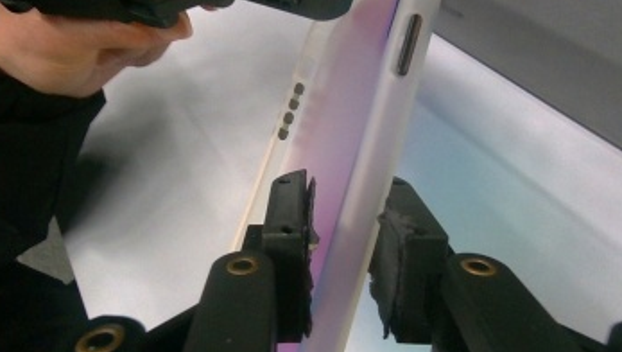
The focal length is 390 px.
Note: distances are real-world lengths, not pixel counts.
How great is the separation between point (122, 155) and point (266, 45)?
0.143 metres

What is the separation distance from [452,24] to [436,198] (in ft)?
0.395

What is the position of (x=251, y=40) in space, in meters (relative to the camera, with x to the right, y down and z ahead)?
(-0.047, -0.108, 0.312)

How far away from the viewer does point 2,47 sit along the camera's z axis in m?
0.172

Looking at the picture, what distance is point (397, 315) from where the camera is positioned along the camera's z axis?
0.077 metres

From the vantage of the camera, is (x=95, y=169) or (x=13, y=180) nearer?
(x=13, y=180)

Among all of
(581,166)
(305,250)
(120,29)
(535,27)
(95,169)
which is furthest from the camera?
(95,169)

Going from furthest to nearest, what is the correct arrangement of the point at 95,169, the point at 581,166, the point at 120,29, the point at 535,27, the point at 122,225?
the point at 95,169 → the point at 122,225 → the point at 535,27 → the point at 581,166 → the point at 120,29

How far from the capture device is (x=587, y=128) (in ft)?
0.672

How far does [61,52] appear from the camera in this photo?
16.4 centimetres

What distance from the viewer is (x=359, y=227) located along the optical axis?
8.3 centimetres

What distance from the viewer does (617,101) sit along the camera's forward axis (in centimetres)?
20.7

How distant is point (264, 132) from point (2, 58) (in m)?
0.148

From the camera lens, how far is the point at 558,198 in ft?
0.648

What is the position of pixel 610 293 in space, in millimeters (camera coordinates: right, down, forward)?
(133, 52, 175)

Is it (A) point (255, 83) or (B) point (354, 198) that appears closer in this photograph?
(B) point (354, 198)

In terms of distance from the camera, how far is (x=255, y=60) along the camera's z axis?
11.87 inches

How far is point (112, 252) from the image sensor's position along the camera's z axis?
0.893 feet

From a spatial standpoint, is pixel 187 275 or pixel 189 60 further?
pixel 189 60

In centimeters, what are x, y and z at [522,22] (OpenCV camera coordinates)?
(12.9, -9.4, 24.3)

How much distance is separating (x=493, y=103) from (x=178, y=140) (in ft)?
0.711

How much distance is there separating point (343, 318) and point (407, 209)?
0.091 ft

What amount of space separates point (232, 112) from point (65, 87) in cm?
11.4
